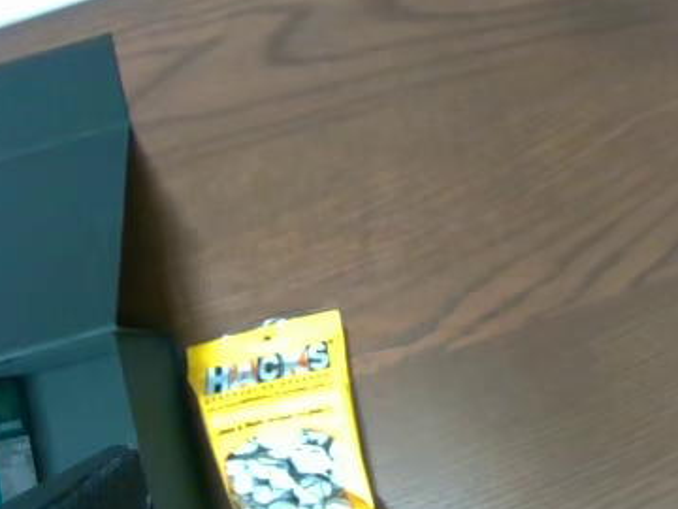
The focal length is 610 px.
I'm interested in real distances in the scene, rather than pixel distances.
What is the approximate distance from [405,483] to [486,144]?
0.255 m

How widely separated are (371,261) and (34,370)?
0.823 feet

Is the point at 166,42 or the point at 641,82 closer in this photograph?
the point at 641,82

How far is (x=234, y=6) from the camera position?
1.649 ft

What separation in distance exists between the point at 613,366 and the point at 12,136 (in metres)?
0.485

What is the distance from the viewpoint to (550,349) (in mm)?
422

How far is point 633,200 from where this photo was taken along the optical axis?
42.7 centimetres

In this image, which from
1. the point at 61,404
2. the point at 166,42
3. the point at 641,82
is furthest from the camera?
the point at 166,42

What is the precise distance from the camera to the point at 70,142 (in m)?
0.501

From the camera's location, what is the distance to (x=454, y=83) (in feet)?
1.519

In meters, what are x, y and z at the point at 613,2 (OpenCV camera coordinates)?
(0.213, -0.197, 0.451)

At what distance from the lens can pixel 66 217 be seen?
45.7 centimetres

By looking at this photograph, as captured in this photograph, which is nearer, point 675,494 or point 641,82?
point 675,494

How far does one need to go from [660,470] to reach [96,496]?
42.0cm

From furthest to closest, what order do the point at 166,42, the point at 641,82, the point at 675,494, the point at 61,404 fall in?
the point at 166,42 → the point at 61,404 → the point at 641,82 → the point at 675,494

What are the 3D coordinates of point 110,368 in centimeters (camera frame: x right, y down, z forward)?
(-16.3, 8.3, 47.2)

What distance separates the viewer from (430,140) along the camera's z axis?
46.0 cm

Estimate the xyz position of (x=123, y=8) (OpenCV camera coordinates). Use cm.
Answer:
(-16.7, -19.5, 51.8)

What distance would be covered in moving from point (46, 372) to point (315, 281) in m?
0.205

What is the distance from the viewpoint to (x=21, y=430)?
1.515 ft

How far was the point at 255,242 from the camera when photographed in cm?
47.1

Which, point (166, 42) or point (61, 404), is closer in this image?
point (61, 404)

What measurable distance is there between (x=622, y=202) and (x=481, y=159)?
0.110 m
